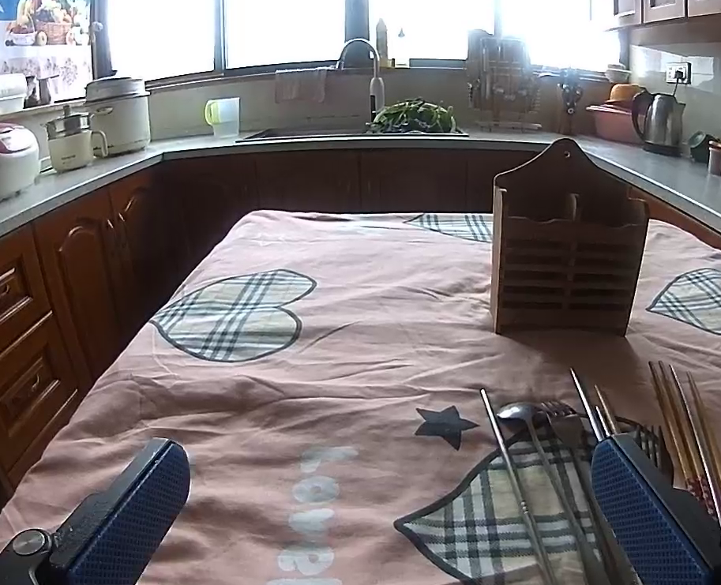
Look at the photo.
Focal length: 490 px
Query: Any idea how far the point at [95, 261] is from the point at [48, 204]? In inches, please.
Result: 10.4 in
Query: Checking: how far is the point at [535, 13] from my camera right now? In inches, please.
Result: 77.0 in
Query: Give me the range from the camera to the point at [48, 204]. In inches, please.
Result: 40.1 in
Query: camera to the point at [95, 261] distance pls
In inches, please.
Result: 49.2 in
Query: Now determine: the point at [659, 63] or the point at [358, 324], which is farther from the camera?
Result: The point at [659, 63]
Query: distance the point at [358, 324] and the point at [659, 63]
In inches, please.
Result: 79.7 in
